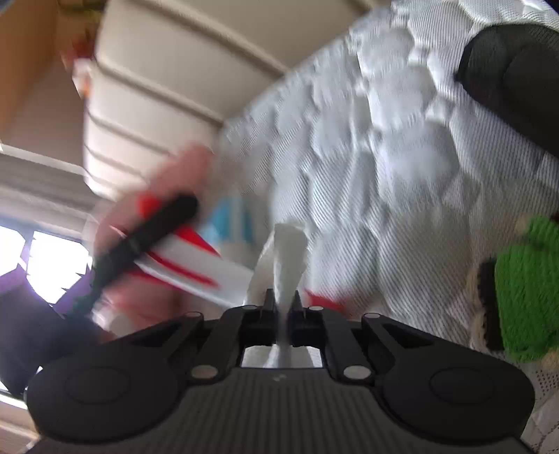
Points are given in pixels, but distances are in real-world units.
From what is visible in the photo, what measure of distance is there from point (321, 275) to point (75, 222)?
2.628 metres

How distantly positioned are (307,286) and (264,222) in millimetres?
101

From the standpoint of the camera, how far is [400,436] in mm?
35

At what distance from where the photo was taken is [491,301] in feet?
0.348

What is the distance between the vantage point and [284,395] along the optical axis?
49 mm

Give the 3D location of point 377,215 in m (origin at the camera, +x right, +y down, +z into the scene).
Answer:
(0.068, -0.017, 0.182)

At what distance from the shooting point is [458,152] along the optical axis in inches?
5.46

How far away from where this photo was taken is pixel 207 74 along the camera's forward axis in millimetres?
365

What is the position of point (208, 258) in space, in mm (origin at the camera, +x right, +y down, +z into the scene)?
(-60, 15, 197)

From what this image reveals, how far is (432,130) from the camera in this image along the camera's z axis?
156 millimetres

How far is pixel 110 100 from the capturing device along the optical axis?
40.7 centimetres

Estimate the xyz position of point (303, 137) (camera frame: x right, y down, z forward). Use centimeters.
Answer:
(2.1, -11.2, 27.2)

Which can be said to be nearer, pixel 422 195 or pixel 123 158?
pixel 422 195

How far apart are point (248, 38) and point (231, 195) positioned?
0.803 feet

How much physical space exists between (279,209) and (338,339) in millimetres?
211

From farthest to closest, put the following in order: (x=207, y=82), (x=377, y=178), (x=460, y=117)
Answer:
(x=207, y=82)
(x=377, y=178)
(x=460, y=117)

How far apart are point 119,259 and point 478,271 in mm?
234

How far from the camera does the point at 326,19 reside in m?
0.254

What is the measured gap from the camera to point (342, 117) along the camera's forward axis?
0.760 feet

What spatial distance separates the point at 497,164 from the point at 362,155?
0.371 feet

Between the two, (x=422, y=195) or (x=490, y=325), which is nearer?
(x=490, y=325)

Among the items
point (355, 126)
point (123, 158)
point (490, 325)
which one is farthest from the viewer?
point (123, 158)

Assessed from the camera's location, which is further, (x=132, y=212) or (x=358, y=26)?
(x=132, y=212)
